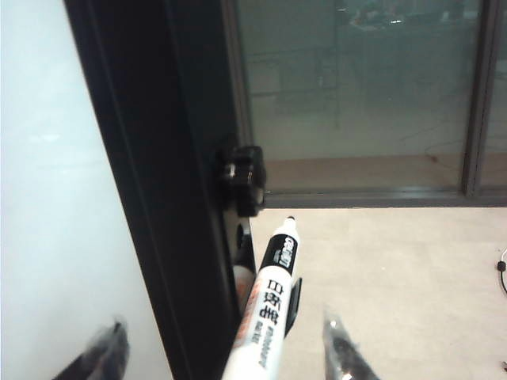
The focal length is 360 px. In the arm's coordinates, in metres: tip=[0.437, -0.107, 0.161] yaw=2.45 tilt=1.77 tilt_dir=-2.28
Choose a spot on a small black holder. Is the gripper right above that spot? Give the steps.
Small black holder: at (292, 305)
Spot straight below the gripper: (229, 367)
Gap right in the picture ≈ 0.019 m
Gap up in the picture ≈ 0.030 m
Picture right, in the arm's axes = (cos(yaw), sin(yaw)) = (cos(2.45), sin(2.45)) = (-0.770, 0.638)
Picture up, in the arm's axes = (-sin(yaw), cos(yaw)) = (-0.638, -0.770)
Move = gap right · picture right + gap up · picture up = 0.019 · (-0.770, 0.638) + 0.030 · (-0.638, -0.770) = (-0.034, -0.011) m
Goal = tip + move = (0.437, -0.107) + (-0.034, -0.011) = (0.403, -0.118) m
Length of the move = √((-0.034)² + (-0.011)²) = 0.036 m
Lined up (within 0.02 m)? 0.036 ≥ 0.02, so no
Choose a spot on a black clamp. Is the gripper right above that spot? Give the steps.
Black clamp: at (243, 178)
Spot straight below the gripper: (229, 367)
Gap right in the picture ≈ 0.006 m
Gap up in the picture ≈ 0.022 m
Picture right, in the arm's axes = (cos(yaw), sin(yaw)) = (cos(2.45), sin(2.45)) = (-0.770, 0.638)
Picture up, in the arm's axes = (-sin(yaw), cos(yaw)) = (-0.638, -0.770)
Move = gap right · picture right + gap up · picture up = 0.006 · (-0.770, 0.638) + 0.022 · (-0.638, -0.770) = (-0.019, -0.013) m
Goal = tip + move = (0.437, -0.107) + (-0.019, -0.013) = (0.418, -0.120) m
Length of the move = √((-0.019)² + (-0.013)²) = 0.023 m
Lined up (within 0.02 m)? 0.023 ≥ 0.02, so no
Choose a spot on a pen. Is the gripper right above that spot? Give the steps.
Pen: at (266, 313)
Spot straight below the gripper: (229, 367)
Gap right in the picture ≈ 0.010 m
Gap up in the picture ≈ 0.020 m
Picture right, in the arm's axes = (cos(yaw), sin(yaw)) = (cos(2.45), sin(2.45)) = (-0.770, 0.638)
Picture up, in the arm's axes = (-sin(yaw), cos(yaw)) = (-0.638, -0.770)
Move = gap right · picture right + gap up · picture up = 0.010 · (-0.770, 0.638) + 0.020 · (-0.638, -0.770) = (-0.020, -0.009) m
Goal = tip + move = (0.437, -0.107) + (-0.020, -0.009) = (0.417, -0.116) m
Length of the move = √((-0.020)² + (-0.009)²) = 0.022 m
Lined up (within 0.02 m)? 0.022 ≥ 0.02, so no
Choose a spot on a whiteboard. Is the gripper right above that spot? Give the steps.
Whiteboard: at (47, 198)
Spot straight below the gripper: (229, 367)
Gap right in the picture ≈ -0.064 m
Gap up in the picture ≈ 0.040 m
Picture right, in the arm's axes = (cos(yaw), sin(yaw)) = (cos(2.45), sin(2.45)) = (-0.770, 0.638)
Picture up, in the arm's axes = (-sin(yaw), cos(yaw)) = (-0.638, -0.770)
Move = gap right · picture right + gap up · picture up = -0.064 · (-0.770, 0.638) + 0.040 · (-0.638, -0.770) = (0.024, -0.072) m
Goal = tip + move = (0.437, -0.107) + (0.024, -0.072) = (0.461, -0.179) m
Length of the move = √(0.024² + (-0.072)²) = 0.076 m
Lined up (within 0.02 m)? 0.076 ≥ 0.02, so no
